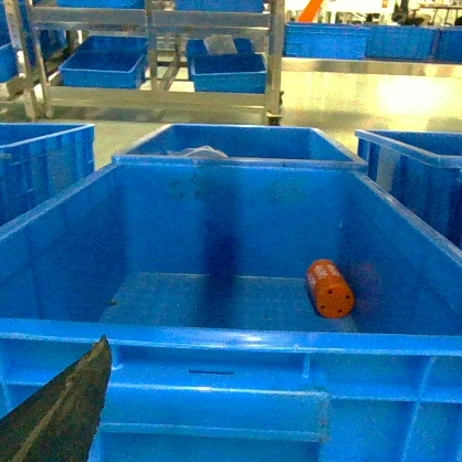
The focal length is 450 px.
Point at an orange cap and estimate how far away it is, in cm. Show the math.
Location: (334, 298)
Edges: (313, 297), (344, 281)
Size in pixels = sqrt((344 - 313)^2 + (297 - 281)^2) = 35 px
Physical size: about 4.1 cm
Depth = focal length * physical size / size in pixels = 450 * 4.1 / 35 = 52.7 cm
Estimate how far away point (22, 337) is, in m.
0.185
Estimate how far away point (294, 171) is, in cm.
57.4
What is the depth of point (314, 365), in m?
0.195
